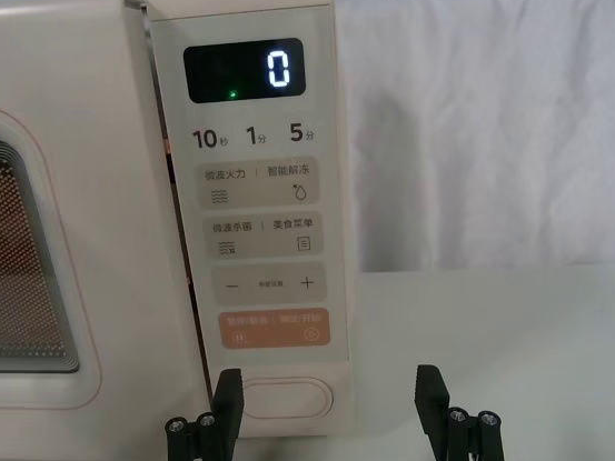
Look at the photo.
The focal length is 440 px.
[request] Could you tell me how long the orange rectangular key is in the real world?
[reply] From one end to the other, the orange rectangular key is roughly 2.3 inches.
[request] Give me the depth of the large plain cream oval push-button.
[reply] The distance from the camera to the large plain cream oval push-button is 9.8 inches.
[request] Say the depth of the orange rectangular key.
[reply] The orange rectangular key is at a depth of 9.2 inches.
